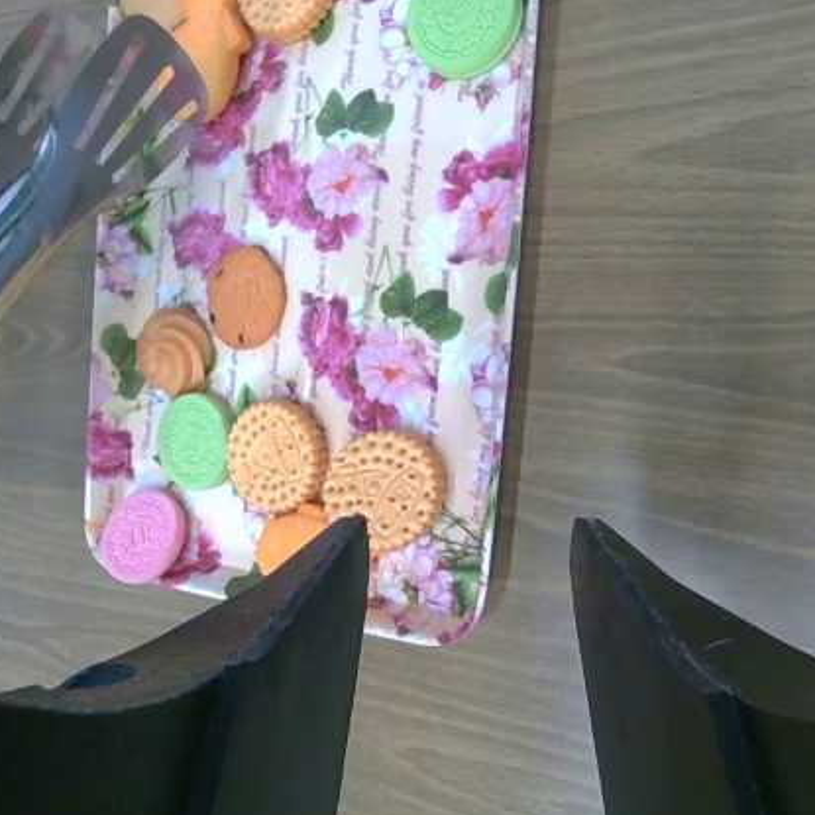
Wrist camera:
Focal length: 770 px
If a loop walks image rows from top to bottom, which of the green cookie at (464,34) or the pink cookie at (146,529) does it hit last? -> the pink cookie
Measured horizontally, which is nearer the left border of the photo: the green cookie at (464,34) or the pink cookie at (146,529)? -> the pink cookie
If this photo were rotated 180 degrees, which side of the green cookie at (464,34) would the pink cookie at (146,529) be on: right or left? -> right
